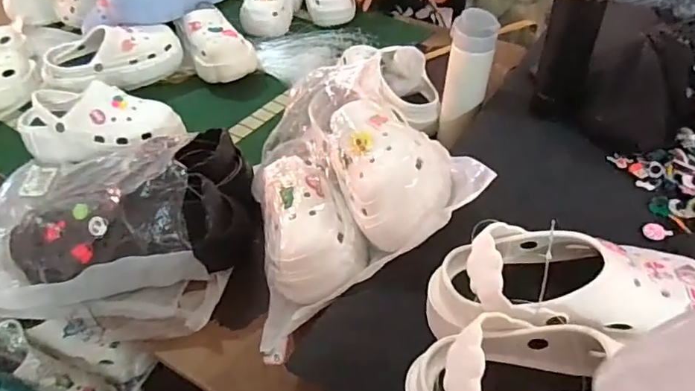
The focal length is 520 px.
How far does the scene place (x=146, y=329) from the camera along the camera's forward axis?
61.8 cm

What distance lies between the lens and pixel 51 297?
2.024 feet

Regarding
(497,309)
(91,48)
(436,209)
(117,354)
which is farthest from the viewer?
(91,48)

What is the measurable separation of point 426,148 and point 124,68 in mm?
668

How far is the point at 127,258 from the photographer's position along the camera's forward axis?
2.019 ft

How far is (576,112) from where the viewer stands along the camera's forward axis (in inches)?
27.91

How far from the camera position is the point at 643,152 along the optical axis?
2.135 feet

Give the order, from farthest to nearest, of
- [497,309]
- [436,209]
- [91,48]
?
[91,48], [436,209], [497,309]

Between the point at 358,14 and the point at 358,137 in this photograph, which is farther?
the point at 358,14

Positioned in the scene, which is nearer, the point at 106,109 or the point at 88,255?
the point at 88,255

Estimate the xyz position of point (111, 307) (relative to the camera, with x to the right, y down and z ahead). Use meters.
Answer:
(-0.283, 0.135, 0.625)

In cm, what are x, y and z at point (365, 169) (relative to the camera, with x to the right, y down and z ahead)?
(2.0, -2.9, 57.1)

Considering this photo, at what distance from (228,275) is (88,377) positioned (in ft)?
0.972

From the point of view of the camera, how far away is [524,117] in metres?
0.764

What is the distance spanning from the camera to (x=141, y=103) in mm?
833

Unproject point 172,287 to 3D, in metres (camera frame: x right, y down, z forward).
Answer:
(-0.226, 0.119, 0.672)

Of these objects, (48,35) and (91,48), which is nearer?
(91,48)

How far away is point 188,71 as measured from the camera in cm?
105.6

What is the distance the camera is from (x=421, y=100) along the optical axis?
90.2cm

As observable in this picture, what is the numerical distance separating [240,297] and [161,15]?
65.3 centimetres

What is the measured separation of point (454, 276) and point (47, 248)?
465 millimetres

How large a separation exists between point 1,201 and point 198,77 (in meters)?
0.427

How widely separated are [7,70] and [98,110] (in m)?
0.298
